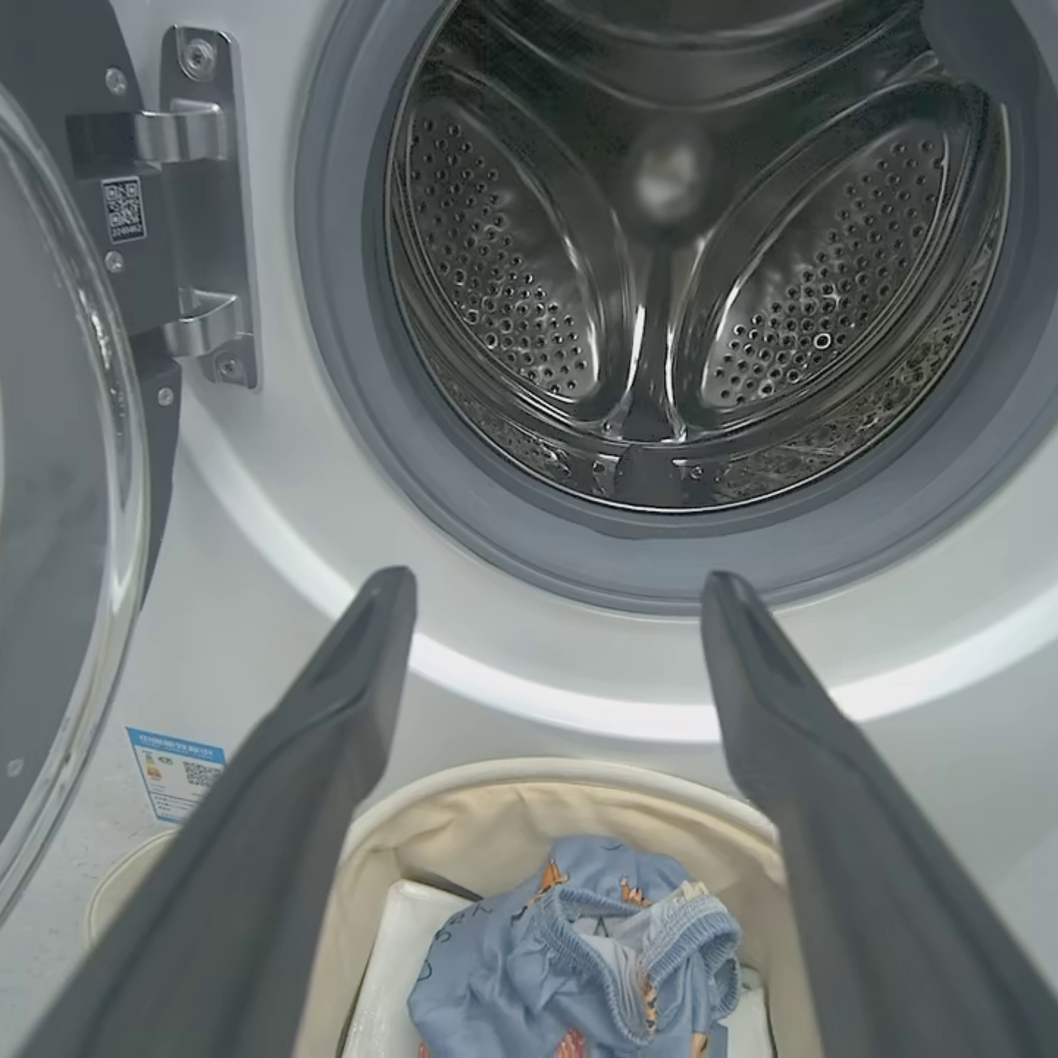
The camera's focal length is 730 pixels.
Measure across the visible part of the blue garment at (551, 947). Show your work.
True size ≈ 15.7 cm
Edge pixels: (431, 947), (738, 947)
Apparent size = 738 - 431 = 307 px
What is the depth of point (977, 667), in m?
0.38
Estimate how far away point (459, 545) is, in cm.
38.6
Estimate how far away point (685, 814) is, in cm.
43.5
